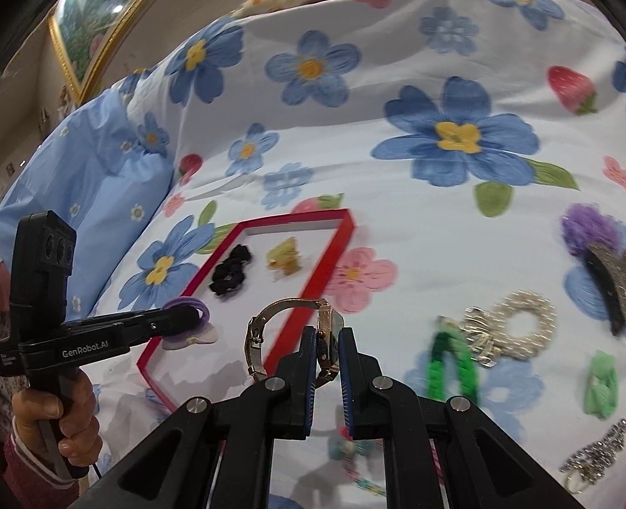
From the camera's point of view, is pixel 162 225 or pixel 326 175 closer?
pixel 326 175

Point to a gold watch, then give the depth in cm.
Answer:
(324, 335), 12.4 cm

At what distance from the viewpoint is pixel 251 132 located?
1.732 feet

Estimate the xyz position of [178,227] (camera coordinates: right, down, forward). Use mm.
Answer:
(-313, -66, 535)

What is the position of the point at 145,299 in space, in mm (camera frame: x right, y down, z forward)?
(-327, 82, 413)

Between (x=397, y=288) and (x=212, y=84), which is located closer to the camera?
(x=397, y=288)

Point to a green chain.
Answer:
(452,368)

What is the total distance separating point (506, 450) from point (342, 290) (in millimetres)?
217

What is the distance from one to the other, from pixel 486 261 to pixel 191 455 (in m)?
0.253

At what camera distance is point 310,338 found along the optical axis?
11.1 centimetres

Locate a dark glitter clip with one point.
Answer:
(613, 285)

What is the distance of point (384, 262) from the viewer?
0.252m

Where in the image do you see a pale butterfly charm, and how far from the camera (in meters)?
(193, 335), 0.185 meters

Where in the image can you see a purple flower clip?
[588, 232]

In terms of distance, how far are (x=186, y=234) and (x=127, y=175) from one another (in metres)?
0.393

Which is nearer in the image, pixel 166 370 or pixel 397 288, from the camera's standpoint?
pixel 397 288

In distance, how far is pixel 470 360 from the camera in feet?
0.474

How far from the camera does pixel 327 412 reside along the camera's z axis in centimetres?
16.9

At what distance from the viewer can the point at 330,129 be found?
1.478ft

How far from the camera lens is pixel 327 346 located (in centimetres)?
12.1

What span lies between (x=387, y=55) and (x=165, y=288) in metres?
0.578

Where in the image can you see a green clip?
(602, 385)

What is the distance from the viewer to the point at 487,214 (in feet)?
0.759
